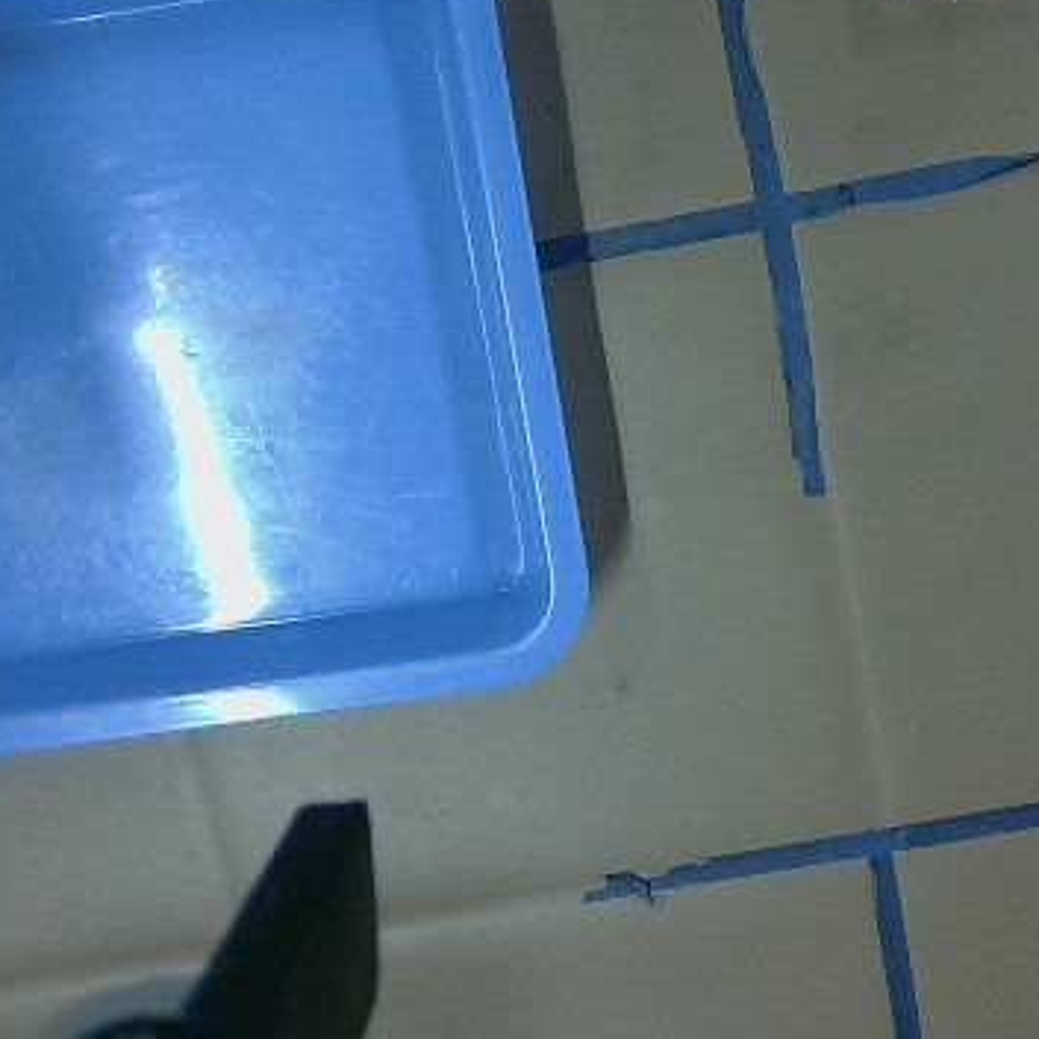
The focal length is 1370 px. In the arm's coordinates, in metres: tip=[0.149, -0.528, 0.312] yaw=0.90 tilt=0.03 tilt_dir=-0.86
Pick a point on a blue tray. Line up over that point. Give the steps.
Blue tray: at (148, 419)
Going straight down, the gripper lands at: (721, 373)
Error right in the picture ≈ -0.200 m
Error up in the picture ≈ -0.012 m
Picture right, in the arm's axes = (cos(yaw), sin(yaw)) = (cos(0.90), sin(0.90)) = (0.622, 0.783)
Picture up, in the arm's axes = (-sin(yaw), cos(yaw)) = (-0.783, 0.622)
Move = error right · picture right + error up · picture up = -0.200 · (0.622, 0.783) + (-0.012) · (-0.783, 0.622) = (-0.115, -0.164) m
Target = tip + move = (0.149, -0.528) + (-0.115, -0.164) = (0.034, -0.692) m
Length of the move = √((-0.115)² + (-0.164)²) = 0.200 m
Lined up already (within 0.02 m)? 0.200 ≥ 0.02, so no
